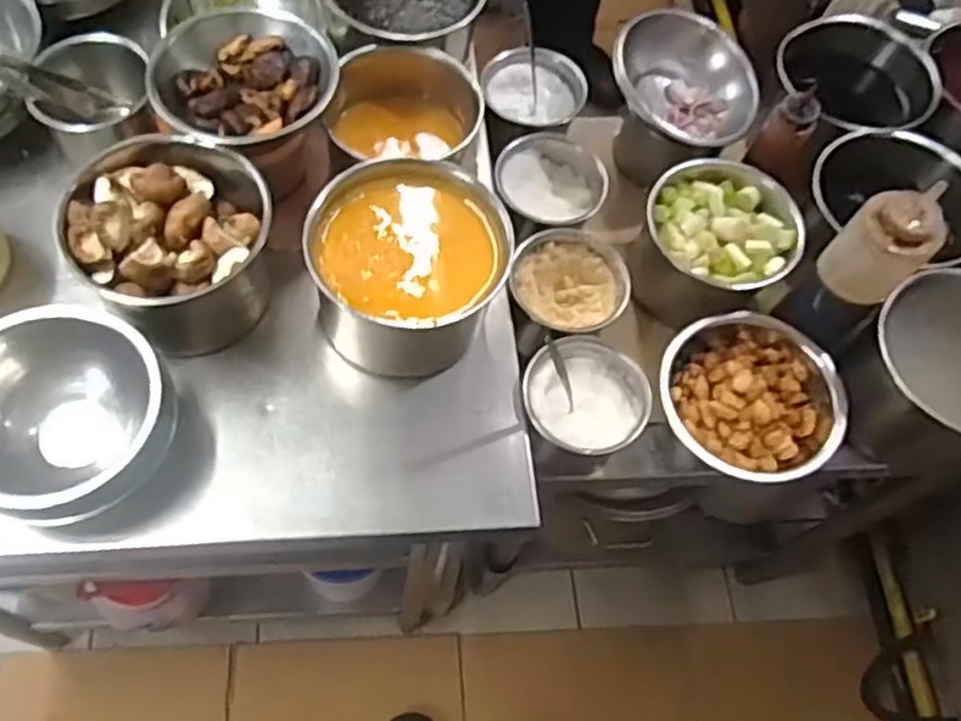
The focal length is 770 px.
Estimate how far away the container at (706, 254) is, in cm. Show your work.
Edge pixels: (631, 246), (805, 245)
True size ≈ 18.8 cm
Apparent size = √((805 - 631)² + (246 - 245)²) = 174 px
Distance = focal length · true size / apparent size = 770 · 18.8 / 174 = 83.2 cm
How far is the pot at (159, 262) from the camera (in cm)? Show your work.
Edge pixels: (166, 136), (166, 355)
True size ≈ 20.0 cm
Apparent size = 355 - 136 = 219 px
Distance = focal length · true size / apparent size = 770 · 20.0 / 219 = 70.3 cm
